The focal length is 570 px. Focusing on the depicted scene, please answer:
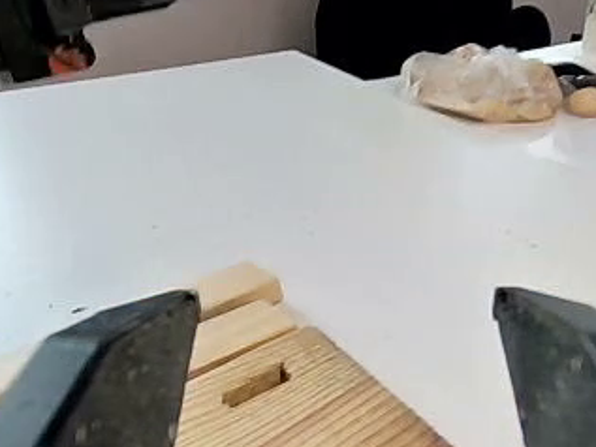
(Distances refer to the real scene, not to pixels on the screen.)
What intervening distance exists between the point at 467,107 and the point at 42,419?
0.654 m

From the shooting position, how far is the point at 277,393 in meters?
0.275

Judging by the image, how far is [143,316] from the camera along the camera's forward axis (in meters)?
0.089

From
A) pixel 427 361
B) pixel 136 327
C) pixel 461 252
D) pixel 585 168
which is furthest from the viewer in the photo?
pixel 585 168

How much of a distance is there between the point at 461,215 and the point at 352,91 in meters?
0.354

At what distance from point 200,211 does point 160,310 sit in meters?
0.407

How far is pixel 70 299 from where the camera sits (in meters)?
0.393

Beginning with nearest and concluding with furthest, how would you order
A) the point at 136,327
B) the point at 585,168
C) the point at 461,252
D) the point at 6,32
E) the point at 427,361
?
the point at 136,327 < the point at 6,32 < the point at 427,361 < the point at 461,252 < the point at 585,168

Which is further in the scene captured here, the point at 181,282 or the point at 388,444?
the point at 181,282

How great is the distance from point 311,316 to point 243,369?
0.258 feet

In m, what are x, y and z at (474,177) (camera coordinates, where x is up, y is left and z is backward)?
(0.044, -0.168, -0.534)

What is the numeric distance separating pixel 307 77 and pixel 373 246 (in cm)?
45.9

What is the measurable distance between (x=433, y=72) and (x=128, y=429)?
70.4 cm

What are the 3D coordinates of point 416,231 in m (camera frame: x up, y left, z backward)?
(-0.007, -0.095, -0.449)

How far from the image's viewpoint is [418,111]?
0.699 meters

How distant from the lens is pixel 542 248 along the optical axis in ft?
1.369

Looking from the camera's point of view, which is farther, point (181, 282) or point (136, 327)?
point (181, 282)

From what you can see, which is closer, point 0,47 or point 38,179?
point 0,47

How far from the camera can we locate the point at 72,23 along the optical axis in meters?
0.220

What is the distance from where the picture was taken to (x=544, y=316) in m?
0.081

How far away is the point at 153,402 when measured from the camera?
86mm

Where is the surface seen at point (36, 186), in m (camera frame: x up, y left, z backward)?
(0.031, 0.230, -0.547)

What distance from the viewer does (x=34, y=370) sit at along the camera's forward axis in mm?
75
